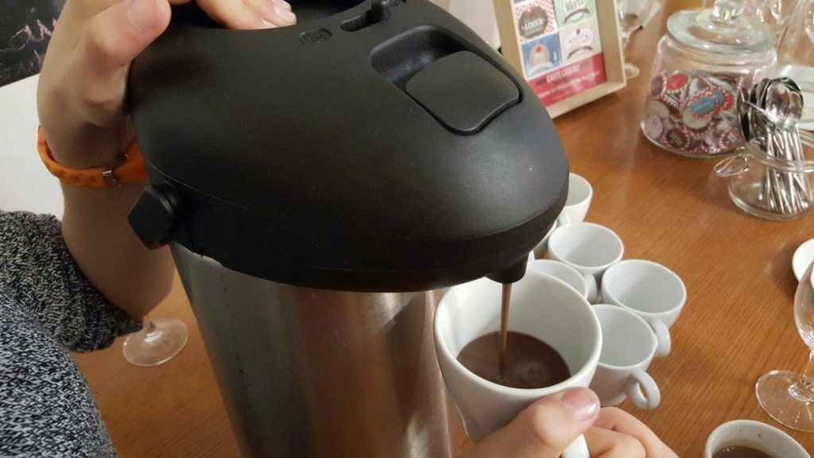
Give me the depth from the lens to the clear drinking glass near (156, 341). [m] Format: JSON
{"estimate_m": 0.677}
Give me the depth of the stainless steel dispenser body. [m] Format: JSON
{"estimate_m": 0.451}
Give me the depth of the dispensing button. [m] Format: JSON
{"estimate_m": 0.387}
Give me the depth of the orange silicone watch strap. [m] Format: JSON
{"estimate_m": 0.522}
